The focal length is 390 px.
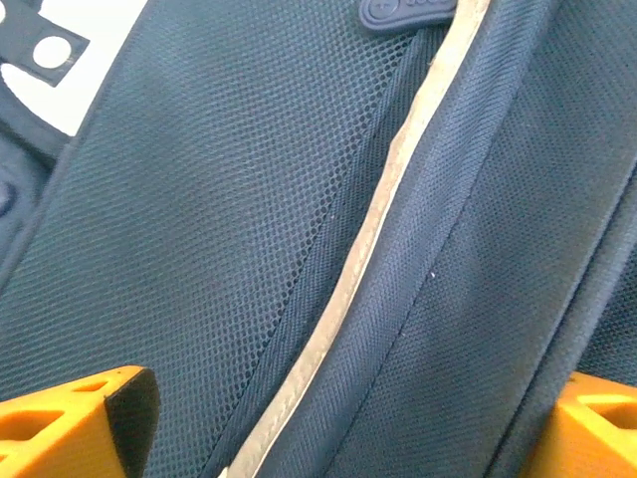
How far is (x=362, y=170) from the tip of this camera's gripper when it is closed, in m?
0.057

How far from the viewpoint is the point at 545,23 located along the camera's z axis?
97mm

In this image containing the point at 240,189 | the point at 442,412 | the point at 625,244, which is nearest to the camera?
the point at 625,244

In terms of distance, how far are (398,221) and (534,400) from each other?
1.75 inches

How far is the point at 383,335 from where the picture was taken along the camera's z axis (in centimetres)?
9.4

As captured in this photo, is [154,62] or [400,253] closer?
[400,253]

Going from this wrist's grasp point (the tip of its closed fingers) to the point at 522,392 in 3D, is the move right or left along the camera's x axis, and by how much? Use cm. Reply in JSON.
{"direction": "right", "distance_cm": 4.1}

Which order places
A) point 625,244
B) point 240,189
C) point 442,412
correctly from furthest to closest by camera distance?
point 240,189, point 442,412, point 625,244

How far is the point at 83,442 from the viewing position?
67 millimetres

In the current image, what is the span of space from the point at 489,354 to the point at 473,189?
0.041m

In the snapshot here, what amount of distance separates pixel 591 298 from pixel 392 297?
39 mm

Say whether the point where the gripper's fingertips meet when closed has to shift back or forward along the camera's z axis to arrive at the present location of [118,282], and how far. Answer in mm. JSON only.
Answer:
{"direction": "forward", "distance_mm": 26}

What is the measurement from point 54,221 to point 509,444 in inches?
5.58

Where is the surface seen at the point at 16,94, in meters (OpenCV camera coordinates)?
(-0.113, -0.054, 0.146)

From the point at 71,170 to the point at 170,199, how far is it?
40 mm

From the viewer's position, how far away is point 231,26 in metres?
0.132

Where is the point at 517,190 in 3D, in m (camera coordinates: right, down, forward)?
(0.050, -0.011, 0.095)

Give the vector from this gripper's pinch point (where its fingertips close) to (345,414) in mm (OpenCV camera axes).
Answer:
(7, 9, 0)

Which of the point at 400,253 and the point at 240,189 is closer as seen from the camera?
the point at 400,253

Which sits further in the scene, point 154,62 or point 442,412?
point 154,62

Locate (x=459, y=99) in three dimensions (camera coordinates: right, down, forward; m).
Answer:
(0.033, -0.032, 0.089)

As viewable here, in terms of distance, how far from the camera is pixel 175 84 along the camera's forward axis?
0.131 m

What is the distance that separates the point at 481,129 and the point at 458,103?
0.037ft

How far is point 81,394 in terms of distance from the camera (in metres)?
0.075

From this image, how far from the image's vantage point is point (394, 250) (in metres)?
0.090

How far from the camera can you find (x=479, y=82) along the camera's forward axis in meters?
0.091

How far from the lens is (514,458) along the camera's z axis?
73 mm
